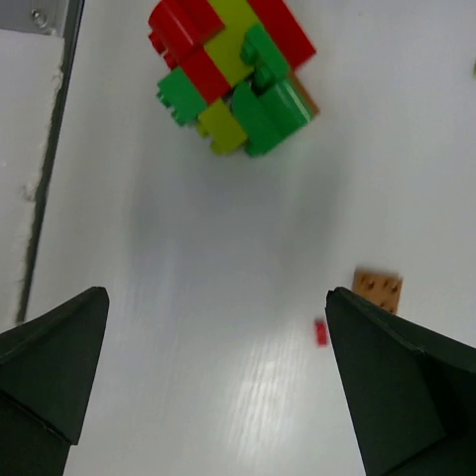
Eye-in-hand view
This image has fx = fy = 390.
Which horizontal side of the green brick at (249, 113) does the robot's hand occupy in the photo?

left

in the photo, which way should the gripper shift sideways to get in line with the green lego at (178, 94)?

left

